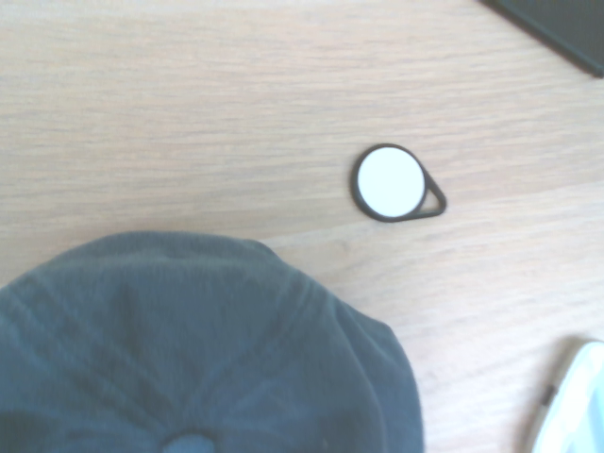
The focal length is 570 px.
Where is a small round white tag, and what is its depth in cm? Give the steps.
Pixel: (389, 180)
Opposite edges: (363, 151), (414, 218)
Size in the image = √((414 − 363)² + (218 − 151)²) = 84 px
Physical size ≈ 3.6 cm
Distance from the camera = focal length × physical size ÷ size in the image = 570 × 3.6 ÷ 84 = 24.4 cm
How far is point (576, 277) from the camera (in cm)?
26.5
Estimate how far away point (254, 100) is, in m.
0.241
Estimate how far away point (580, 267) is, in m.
0.266
